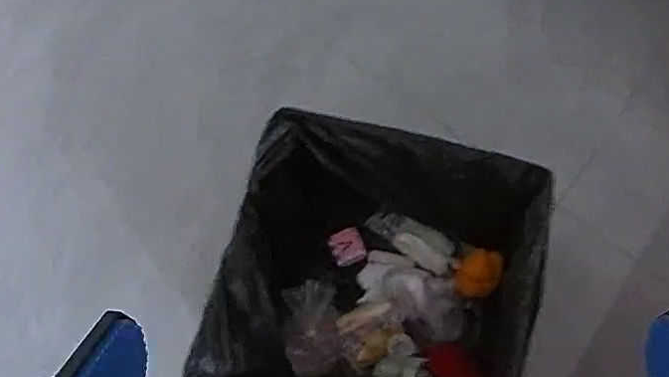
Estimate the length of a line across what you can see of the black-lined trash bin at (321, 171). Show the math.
Real size: about 32.1 cm
Opposite edges: (224, 253), (530, 339)
Size in pixels = sqrt((530 - 224)^2 + (339 - 253)^2) = 318 px
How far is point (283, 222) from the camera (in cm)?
72.5
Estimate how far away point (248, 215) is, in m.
0.63
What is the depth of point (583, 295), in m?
0.78
